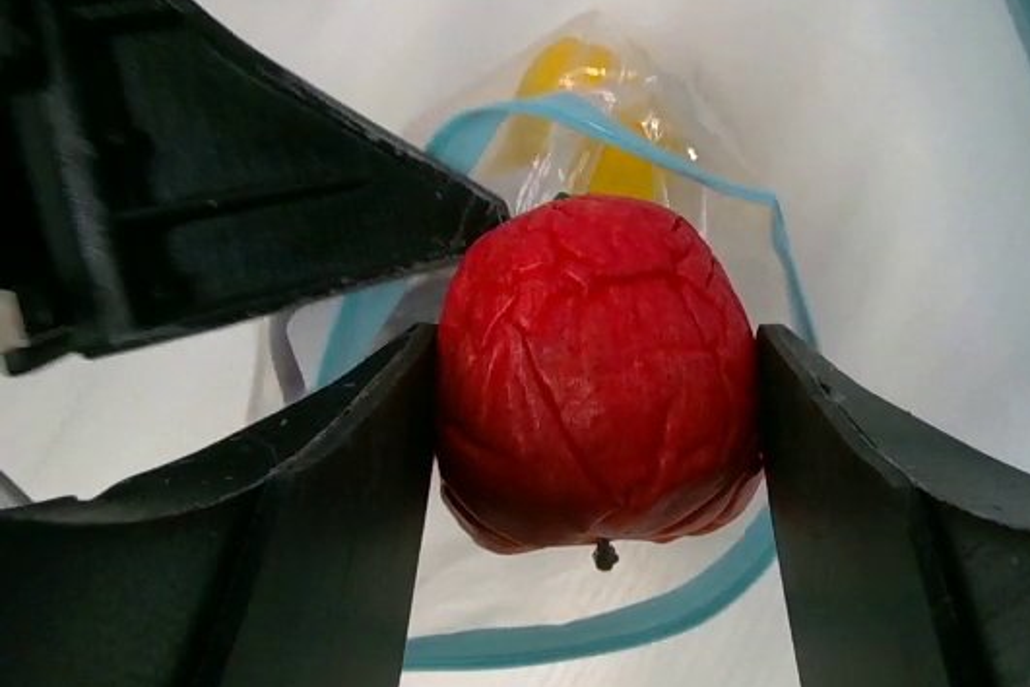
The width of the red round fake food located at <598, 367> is 5.3 cm.
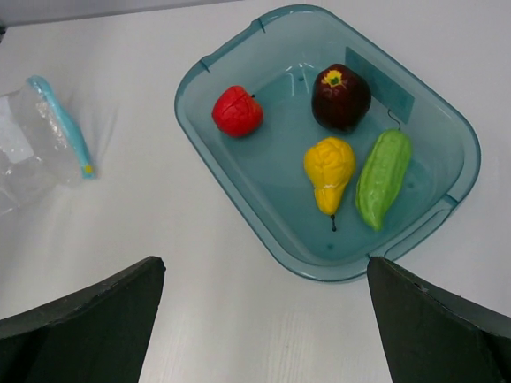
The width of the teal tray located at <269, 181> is 25.1 cm.
